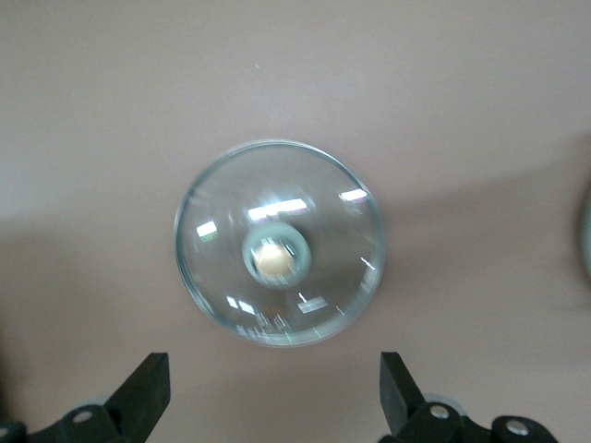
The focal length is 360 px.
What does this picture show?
A clear round glass lid with a knob at its centre sits on a plain pale surface, with two dark gripper fingers at the bottom edge.
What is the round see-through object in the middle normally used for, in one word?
Covering
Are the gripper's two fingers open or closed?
Open, with a gap between them
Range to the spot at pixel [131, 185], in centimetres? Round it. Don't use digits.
forty-one centimetres
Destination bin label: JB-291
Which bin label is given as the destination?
JB-291
